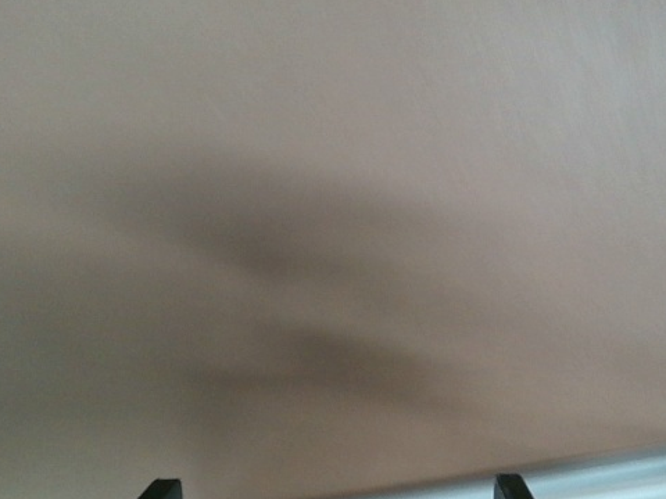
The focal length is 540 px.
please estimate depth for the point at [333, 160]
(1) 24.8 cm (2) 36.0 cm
1
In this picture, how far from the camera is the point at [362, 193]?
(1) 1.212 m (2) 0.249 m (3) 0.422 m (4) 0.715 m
2
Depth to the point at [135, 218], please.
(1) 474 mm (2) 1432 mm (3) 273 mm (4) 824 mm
3
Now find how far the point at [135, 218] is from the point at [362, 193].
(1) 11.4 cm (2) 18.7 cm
1
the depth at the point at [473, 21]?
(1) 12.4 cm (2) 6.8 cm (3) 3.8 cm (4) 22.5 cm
4
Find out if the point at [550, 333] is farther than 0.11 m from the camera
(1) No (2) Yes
2
